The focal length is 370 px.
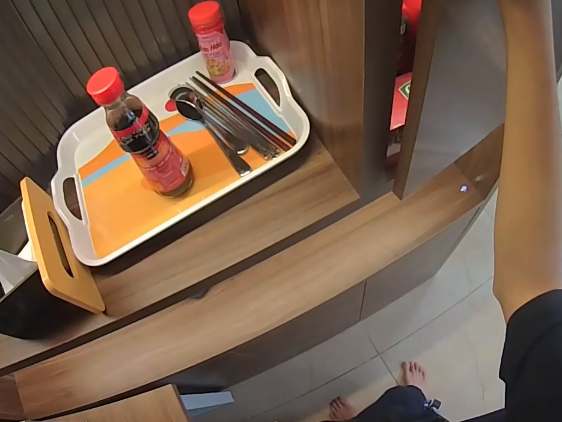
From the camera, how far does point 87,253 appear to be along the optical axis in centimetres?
44.4

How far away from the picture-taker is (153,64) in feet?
1.849

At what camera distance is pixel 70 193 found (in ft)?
1.610

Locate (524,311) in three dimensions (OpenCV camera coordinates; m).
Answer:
(0.201, 0.094, 0.256)

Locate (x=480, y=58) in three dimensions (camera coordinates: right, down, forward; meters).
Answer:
(0.169, -0.126, 0.260)

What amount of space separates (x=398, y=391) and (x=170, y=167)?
37.30 inches

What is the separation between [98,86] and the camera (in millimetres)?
301

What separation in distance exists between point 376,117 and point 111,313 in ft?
1.281

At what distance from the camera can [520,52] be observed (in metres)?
0.182

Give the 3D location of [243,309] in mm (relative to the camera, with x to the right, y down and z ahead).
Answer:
(-89, 227, 830)

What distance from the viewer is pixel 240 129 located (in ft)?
1.664

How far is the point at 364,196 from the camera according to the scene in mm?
434

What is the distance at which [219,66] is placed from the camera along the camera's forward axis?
0.523 metres

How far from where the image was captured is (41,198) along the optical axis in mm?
431
